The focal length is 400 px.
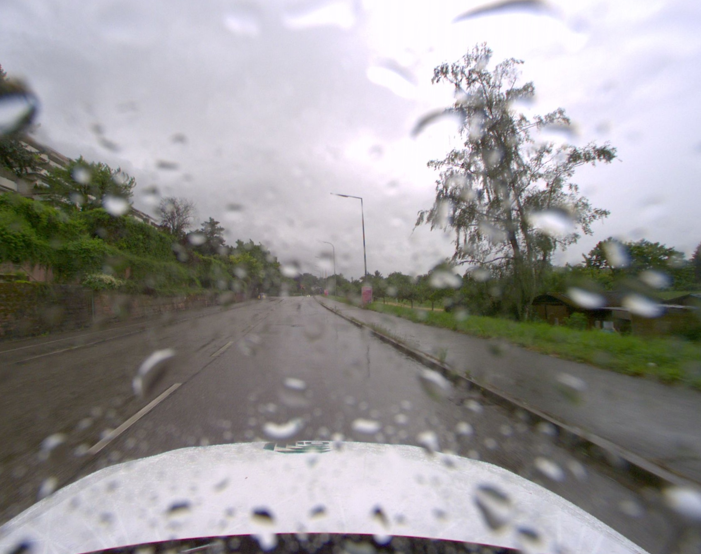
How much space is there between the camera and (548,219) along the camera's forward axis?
24.7 meters

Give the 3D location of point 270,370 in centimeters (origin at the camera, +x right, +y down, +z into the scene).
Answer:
(-161, 181, 761)

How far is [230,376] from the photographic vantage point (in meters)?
7.12

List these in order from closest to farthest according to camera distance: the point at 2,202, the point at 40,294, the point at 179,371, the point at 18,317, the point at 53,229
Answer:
the point at 179,371, the point at 18,317, the point at 40,294, the point at 2,202, the point at 53,229

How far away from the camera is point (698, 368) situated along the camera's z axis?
6.27 metres

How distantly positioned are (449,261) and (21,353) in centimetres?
2136

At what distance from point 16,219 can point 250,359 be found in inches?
562

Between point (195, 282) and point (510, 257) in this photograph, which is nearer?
point (510, 257)

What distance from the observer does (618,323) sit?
75.1 ft

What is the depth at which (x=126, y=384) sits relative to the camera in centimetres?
644

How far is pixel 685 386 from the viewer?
5.91 m

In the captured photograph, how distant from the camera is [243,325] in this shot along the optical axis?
59.3 feet

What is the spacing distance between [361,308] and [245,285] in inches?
1732

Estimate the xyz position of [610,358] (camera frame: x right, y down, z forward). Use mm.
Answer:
(4200, 1341, 7359)

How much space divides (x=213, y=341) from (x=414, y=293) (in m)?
57.2

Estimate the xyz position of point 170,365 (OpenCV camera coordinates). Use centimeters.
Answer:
(-389, 188, 805)

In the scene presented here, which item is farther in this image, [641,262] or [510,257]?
[641,262]

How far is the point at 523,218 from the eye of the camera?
22080 mm

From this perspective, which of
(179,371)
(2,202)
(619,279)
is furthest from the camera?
(619,279)

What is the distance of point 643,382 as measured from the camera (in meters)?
6.18

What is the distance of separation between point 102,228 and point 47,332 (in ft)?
33.0

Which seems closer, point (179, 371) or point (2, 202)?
point (179, 371)

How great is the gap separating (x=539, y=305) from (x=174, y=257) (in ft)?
93.5
